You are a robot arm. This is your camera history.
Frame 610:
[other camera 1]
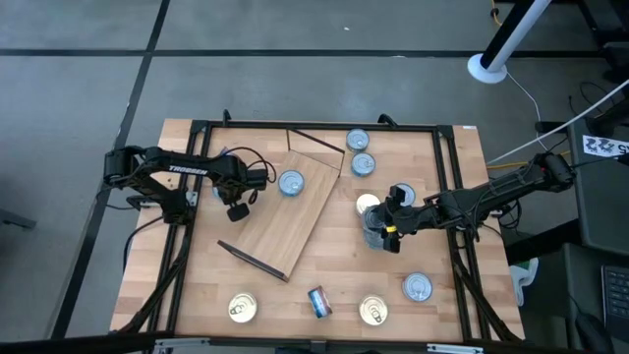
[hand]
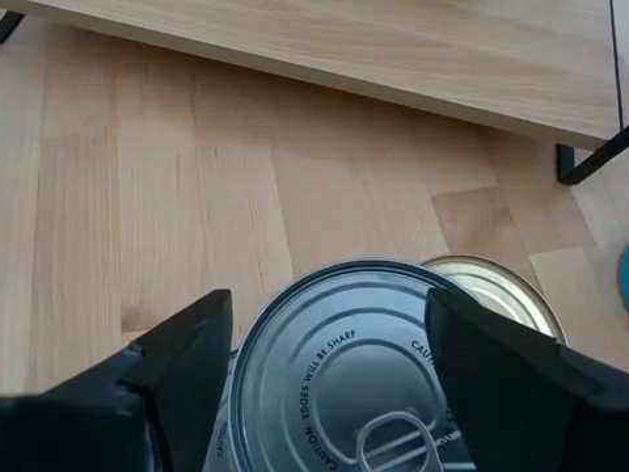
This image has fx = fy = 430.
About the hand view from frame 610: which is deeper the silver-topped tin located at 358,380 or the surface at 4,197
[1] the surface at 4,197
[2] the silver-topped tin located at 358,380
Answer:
1
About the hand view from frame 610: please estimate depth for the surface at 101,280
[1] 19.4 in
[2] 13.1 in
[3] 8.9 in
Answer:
3
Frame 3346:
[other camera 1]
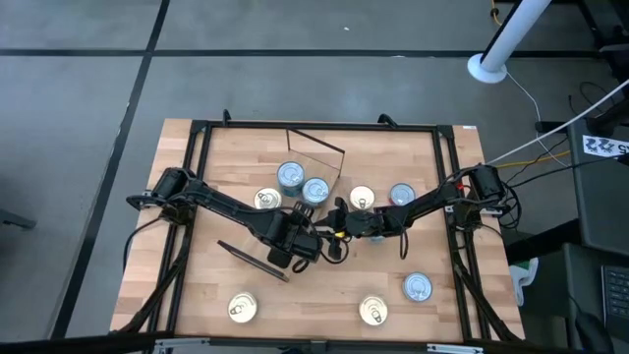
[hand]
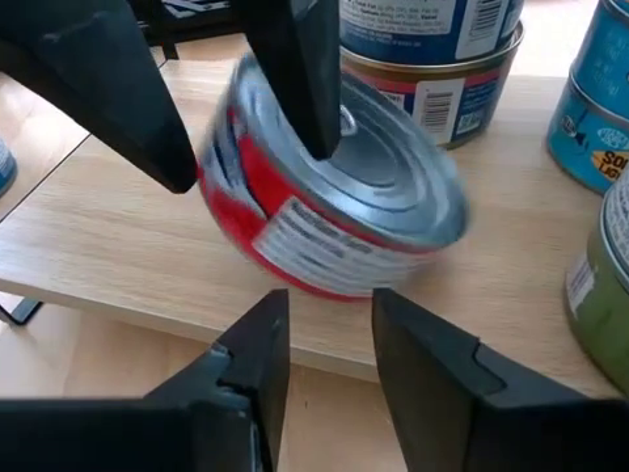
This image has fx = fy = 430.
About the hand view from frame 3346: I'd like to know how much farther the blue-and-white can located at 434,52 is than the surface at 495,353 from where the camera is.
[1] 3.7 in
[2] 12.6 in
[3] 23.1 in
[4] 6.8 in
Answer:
1
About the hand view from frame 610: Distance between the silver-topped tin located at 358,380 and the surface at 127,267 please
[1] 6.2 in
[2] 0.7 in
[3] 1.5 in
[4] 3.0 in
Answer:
1
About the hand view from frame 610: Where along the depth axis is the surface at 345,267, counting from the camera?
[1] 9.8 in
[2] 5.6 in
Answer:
2
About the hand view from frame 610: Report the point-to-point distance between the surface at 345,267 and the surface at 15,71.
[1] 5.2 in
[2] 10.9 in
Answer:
2
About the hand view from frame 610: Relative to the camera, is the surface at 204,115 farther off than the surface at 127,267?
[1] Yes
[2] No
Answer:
1
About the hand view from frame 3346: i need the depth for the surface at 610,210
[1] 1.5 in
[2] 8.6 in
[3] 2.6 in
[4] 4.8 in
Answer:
4
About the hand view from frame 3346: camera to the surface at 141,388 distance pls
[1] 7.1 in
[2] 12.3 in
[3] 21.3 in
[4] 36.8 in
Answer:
1
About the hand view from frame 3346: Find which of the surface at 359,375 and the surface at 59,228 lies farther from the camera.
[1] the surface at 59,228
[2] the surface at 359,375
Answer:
1
